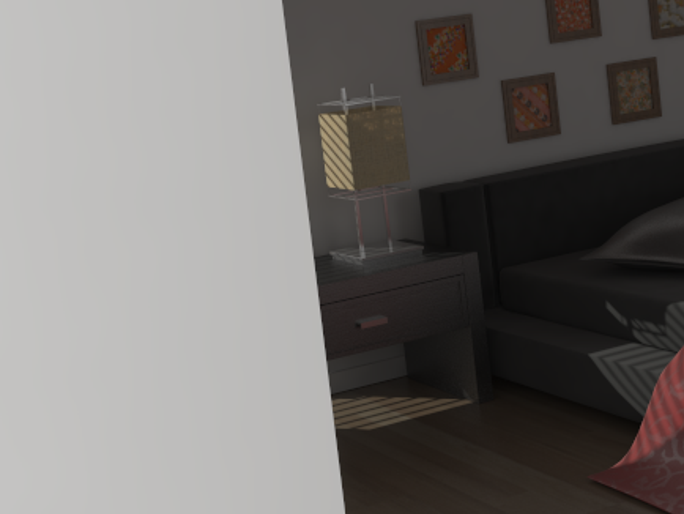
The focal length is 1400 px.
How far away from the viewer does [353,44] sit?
415 cm

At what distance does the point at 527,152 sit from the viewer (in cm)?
447

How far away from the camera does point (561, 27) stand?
14.7 ft

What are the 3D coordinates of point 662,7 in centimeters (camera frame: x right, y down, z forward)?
(107, -83, 466)

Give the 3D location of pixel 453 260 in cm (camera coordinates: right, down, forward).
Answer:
(30, 1, 386)

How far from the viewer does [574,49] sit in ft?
14.8

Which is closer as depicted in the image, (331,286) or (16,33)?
(16,33)

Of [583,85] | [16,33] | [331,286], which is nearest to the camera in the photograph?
[16,33]

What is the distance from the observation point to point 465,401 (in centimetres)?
399

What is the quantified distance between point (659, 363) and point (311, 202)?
1.18 metres

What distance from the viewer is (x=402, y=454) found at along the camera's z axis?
3592 mm

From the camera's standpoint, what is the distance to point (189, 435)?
46 centimetres

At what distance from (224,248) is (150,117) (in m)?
0.05

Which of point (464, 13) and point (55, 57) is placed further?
point (464, 13)

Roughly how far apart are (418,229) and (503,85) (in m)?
0.53

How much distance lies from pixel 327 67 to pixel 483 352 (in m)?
0.95

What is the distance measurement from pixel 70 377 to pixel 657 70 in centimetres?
444

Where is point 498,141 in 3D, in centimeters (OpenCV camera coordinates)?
(49, -37, 442)

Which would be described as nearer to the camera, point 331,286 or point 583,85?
point 331,286

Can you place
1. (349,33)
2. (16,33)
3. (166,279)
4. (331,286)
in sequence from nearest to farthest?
(16,33), (166,279), (331,286), (349,33)

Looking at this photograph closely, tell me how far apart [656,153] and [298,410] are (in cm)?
414

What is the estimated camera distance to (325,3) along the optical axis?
13.4ft

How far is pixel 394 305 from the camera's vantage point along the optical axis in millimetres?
3802
